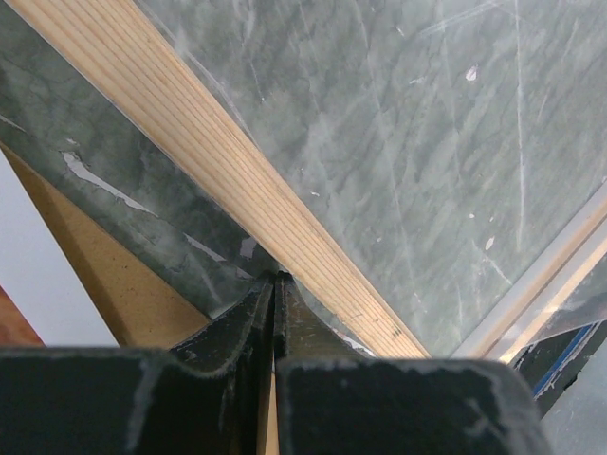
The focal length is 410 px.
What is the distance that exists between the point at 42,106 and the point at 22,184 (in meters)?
0.020

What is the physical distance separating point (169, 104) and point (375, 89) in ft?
0.240

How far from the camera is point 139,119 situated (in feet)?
0.335

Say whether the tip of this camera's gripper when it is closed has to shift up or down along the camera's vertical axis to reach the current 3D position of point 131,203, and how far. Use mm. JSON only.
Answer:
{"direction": "up", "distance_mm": 25}

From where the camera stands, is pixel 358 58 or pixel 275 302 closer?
pixel 275 302

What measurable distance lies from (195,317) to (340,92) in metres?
0.090

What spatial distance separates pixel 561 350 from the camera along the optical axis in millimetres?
341

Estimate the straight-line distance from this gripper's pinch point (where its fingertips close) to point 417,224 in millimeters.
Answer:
73

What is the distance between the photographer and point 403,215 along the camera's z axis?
0.177 meters

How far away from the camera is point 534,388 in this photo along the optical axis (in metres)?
0.339

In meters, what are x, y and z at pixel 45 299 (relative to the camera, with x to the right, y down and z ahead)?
(-0.068, 0.019, 0.104)

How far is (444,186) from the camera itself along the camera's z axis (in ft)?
0.600

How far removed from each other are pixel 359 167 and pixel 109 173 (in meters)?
0.086

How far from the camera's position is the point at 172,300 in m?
0.130

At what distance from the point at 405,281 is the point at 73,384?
178 millimetres

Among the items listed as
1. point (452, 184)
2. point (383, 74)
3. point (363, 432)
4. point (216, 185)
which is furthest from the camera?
point (452, 184)

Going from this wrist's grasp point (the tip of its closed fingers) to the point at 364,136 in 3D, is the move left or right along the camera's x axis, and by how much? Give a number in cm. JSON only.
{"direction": "right", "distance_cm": 3.2}

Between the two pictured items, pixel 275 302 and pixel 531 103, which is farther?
pixel 531 103

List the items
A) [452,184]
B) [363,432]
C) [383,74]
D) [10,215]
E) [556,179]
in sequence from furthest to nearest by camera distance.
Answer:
[556,179] → [452,184] → [383,74] → [10,215] → [363,432]

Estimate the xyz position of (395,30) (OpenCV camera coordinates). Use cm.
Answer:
(3.1, -6.6, 13.9)

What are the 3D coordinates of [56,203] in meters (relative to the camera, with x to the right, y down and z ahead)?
(-0.062, -0.006, 0.101)

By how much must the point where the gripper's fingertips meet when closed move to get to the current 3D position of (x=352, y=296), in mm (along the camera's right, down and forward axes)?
(30, 9, 17)

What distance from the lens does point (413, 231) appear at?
0.185 metres

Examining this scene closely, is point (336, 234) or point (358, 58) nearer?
point (358, 58)

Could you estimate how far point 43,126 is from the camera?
0.097m

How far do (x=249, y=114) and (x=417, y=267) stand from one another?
0.115m

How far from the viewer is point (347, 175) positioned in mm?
153
